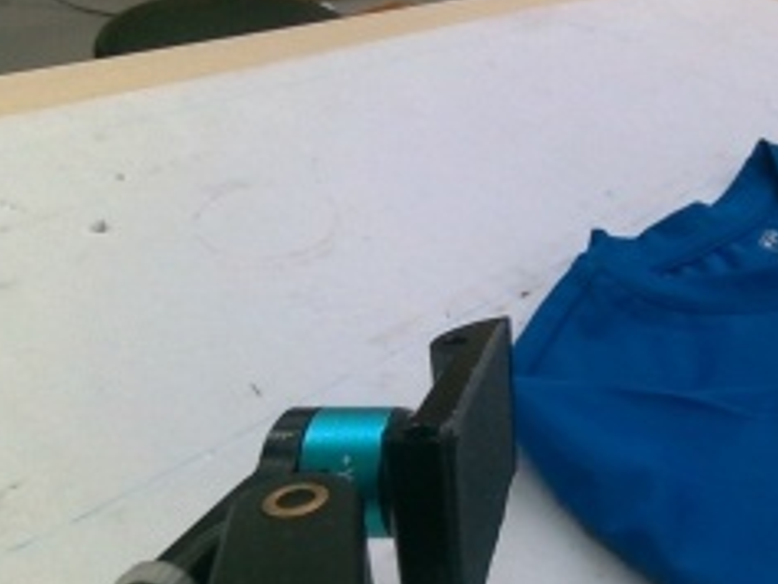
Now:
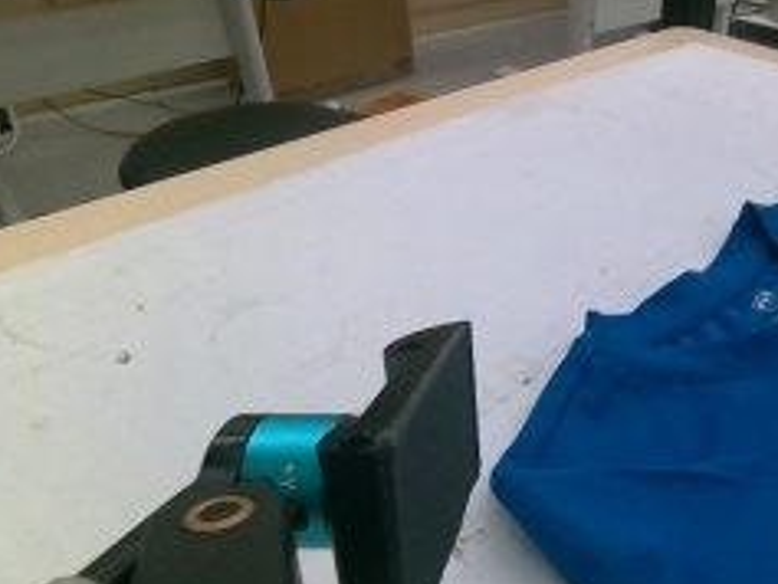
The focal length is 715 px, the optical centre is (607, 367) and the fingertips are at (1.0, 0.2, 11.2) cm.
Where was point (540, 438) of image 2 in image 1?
[536, 349]
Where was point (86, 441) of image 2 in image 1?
[58, 307]
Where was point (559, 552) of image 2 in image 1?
[550, 462]
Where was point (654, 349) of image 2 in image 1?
[657, 276]
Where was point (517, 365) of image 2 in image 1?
[515, 278]
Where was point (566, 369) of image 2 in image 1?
[566, 284]
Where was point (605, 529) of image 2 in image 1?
[598, 444]
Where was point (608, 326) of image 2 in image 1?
[612, 248]
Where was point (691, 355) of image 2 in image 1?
[693, 286]
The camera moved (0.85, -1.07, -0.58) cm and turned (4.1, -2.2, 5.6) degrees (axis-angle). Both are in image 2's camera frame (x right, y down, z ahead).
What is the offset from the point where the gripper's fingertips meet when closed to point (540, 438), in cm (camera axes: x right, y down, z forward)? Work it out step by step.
Match in image 1: (536, 349)
Lens distortion: small
Without the rotation = (536, 349) rotated by (-4.1, 2.2, -5.6) degrees = (565, 406)
Parallax in y = 406 - 438 = -32 px
Pixels from centre = 406 - 367 = 39 px
Depth = (focal length * move down - pixels from centre * move ahead) / parallax = (715 * (-1.07) - 39 * (-0.58)) / (-32) = (-765.05 - (-22.62)) / (-32) = -742.43 / (-32) = 23.2 cm
Right of the camera = (x - centre x) * depth / focal length = (540 - 607) * 23.2 / 715 = -2.2 cm
Down from the camera = (y - centre y) * depth / focal length = (438 - 367) * 23.2 / 715 = 2.3 cm
From the fingertips = (right, down, depth) - fingertips = (-2.2, 2.3, 23.2) - (1.0, 0.2, 11.2) = (-3.2, 2.1, 12.0) cm
Between the fingers? no
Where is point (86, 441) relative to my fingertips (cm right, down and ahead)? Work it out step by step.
Match in image 1: (58, 307)
Lens distortion: small
Without the rotation = (58, 307) rotated by (-4.1, 2.2, -5.6) degrees = (100, 410)
Parallax in y = 410 - 441 = -31 px
Pixels from centre = 410 - 367 = 43 px
Depth = (focal length * move down - pixels from centre * move ahead) / parallax = (715 * (-1.07) - 43 * (-0.58)) / (-31) = (-765.05 - (-24.94)) / (-31) = -740.11 / (-31) = 23.9 cm
Right of the camera ≈ -17.6 cm
Down from the camera ≈ 2.5 cm
From the fingertips = (right, down, depth) - fingertips = (-17.6, 2.5, 23.9) - (1.0, 0.2, 11.2) = (-18.6, 2.3, 12.7) cm
Between the fingers? no
